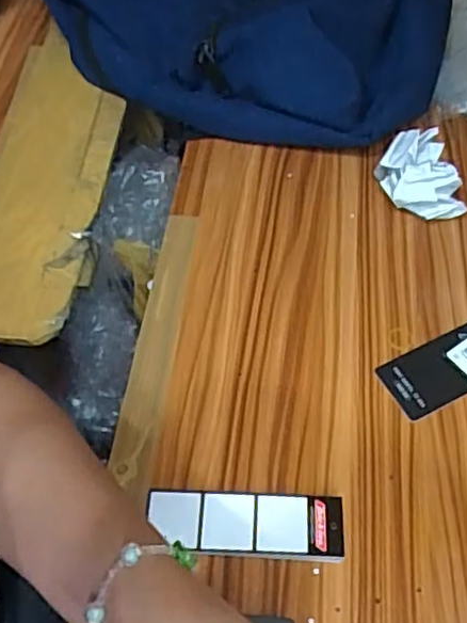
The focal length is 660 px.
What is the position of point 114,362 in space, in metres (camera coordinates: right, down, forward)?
(-0.116, 0.051, 0.661)

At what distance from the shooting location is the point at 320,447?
445mm

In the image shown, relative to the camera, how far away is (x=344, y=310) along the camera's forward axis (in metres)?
0.509

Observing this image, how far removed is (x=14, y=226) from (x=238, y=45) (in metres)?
0.246

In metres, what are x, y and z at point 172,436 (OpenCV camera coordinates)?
(-0.041, 0.086, 0.453)

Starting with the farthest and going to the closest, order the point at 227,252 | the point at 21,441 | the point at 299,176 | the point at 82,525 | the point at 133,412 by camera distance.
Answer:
the point at 299,176 → the point at 227,252 → the point at 133,412 → the point at 21,441 → the point at 82,525

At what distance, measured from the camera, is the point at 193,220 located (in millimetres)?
563

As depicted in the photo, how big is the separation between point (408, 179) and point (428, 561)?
0.308 m

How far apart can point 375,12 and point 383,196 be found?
0.185m

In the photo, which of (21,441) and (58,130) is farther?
(58,130)

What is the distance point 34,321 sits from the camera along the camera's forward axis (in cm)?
50.0

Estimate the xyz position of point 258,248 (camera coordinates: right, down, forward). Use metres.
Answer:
(0.021, -0.052, 0.552)

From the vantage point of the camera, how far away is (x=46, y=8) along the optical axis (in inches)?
27.98

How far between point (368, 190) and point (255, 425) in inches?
10.08

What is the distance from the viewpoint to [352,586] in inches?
15.42

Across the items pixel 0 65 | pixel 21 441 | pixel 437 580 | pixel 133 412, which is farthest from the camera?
pixel 0 65

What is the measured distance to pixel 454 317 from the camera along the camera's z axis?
1.683 ft

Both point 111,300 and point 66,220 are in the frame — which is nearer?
point 66,220

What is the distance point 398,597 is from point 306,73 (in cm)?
42.2

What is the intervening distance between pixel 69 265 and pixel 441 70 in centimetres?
40.8

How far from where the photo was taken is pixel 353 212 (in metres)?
0.576

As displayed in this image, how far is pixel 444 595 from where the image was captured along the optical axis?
38.7cm
